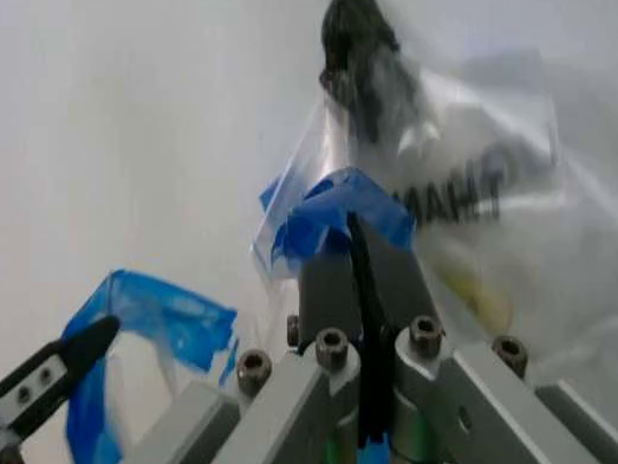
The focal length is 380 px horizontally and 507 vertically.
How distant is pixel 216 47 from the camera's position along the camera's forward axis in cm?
43.6

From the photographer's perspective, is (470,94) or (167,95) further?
(167,95)

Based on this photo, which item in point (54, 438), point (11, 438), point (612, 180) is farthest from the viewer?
point (54, 438)

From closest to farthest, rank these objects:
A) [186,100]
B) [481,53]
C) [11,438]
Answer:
[11,438]
[481,53]
[186,100]

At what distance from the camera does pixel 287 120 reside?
427mm

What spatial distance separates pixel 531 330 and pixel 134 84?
0.479 m

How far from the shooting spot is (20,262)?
0.614 metres

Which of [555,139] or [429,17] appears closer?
[555,139]

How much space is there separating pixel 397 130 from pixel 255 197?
18.2 centimetres

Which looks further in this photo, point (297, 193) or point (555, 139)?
point (297, 193)

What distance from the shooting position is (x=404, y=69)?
0.342m

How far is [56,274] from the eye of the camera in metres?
0.593

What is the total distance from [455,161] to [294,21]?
0.653 feet

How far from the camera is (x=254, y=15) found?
1.362 ft

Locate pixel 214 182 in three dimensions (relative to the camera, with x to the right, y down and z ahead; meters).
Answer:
(-0.117, -0.045, 0.472)

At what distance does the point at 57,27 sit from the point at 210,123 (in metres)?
0.241

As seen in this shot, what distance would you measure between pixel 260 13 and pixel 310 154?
0.431ft

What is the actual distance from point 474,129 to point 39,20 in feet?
1.803

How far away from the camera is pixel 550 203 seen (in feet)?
0.953

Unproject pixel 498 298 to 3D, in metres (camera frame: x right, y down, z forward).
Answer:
(0.163, 0.043, 0.329)

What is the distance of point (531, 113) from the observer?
29.4 centimetres

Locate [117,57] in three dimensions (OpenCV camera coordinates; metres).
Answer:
(-0.241, -0.164, 0.479)

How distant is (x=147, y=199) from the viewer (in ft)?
1.670
